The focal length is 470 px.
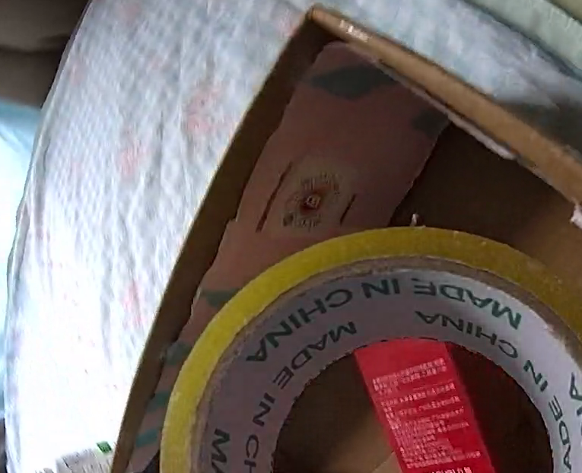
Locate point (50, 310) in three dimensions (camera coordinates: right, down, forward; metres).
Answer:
(-0.330, 0.086, 0.565)

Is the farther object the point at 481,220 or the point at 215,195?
the point at 481,220

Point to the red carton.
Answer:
(440, 446)

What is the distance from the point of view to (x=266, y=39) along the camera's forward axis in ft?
0.90

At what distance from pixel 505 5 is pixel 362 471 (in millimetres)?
242

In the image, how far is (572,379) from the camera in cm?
7.1

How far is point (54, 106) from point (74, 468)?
0.43 m

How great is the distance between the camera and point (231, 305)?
95 mm

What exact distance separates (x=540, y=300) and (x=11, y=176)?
106.4cm

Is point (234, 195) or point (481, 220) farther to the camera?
point (481, 220)

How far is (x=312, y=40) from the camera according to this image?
12.2 cm

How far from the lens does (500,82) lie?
0.17 m

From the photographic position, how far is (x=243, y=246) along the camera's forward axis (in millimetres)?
161

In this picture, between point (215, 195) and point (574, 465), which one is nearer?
point (574, 465)

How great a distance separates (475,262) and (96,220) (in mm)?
432

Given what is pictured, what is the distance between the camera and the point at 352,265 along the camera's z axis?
3.58 inches

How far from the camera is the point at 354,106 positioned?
147mm

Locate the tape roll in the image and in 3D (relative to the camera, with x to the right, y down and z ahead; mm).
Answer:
(405, 461), at (41, 86, 159)

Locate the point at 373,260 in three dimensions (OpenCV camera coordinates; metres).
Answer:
(0.016, 0.005, 0.090)
